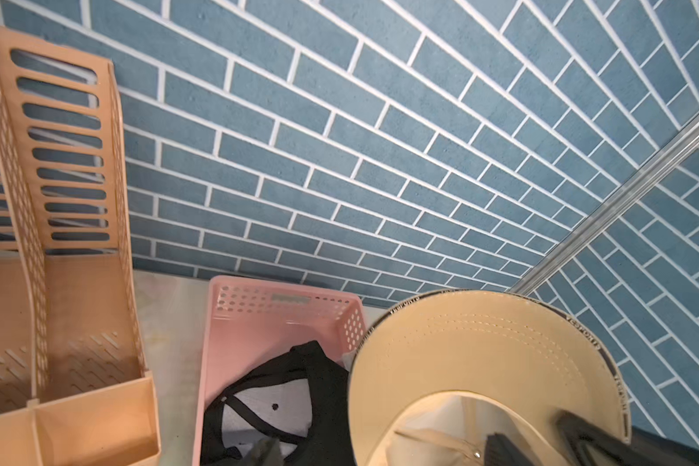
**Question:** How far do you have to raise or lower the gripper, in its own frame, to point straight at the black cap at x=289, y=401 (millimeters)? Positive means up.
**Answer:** -264

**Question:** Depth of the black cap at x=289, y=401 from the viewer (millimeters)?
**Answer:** 432

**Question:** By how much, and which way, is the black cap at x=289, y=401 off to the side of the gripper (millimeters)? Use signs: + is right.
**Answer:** -135

